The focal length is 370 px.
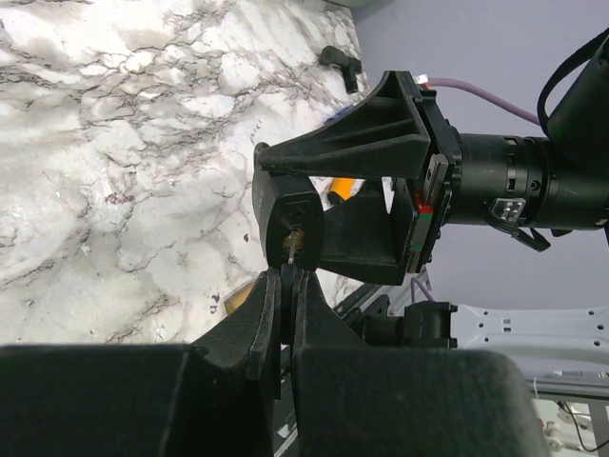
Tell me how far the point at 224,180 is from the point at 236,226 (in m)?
0.052

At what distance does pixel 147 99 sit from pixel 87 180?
0.103 metres

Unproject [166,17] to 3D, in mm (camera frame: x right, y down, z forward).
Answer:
(-144, -220, 377)

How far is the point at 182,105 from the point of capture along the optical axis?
37.7 cm

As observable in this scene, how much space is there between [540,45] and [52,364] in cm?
78.8

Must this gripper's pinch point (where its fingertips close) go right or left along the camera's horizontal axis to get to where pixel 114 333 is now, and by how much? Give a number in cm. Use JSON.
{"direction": "left", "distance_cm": 14.5}

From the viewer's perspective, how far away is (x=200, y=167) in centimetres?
38.4

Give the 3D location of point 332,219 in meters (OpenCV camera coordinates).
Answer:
(0.016, -0.009, 0.241)

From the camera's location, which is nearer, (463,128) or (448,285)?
(463,128)

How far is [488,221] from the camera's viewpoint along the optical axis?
0.218 meters

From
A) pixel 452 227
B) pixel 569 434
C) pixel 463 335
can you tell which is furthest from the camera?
pixel 569 434

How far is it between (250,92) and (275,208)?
0.345 metres

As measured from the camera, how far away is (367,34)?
2.516ft

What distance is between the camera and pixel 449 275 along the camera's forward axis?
31.68 inches

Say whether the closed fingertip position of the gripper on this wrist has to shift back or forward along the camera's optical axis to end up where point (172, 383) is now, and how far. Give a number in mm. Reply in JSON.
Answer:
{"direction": "back", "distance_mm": 115}

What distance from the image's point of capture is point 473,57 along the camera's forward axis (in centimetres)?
67.6

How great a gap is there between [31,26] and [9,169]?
11.4cm

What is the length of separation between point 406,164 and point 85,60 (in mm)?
286

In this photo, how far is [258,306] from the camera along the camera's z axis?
0.102m

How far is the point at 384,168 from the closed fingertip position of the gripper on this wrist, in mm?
71

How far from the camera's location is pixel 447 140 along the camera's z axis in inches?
7.70

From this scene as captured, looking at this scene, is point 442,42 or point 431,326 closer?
point 431,326

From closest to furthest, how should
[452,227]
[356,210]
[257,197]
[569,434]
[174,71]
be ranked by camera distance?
[257,197] < [356,210] < [174,71] < [452,227] < [569,434]

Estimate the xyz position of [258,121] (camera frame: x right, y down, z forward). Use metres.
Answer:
(-0.062, -0.140, 0.467)

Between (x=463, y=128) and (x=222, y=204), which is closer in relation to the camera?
(x=222, y=204)

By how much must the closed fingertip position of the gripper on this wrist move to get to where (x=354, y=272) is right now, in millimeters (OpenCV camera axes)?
(35, 5, 74)

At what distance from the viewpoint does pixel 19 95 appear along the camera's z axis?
263 millimetres
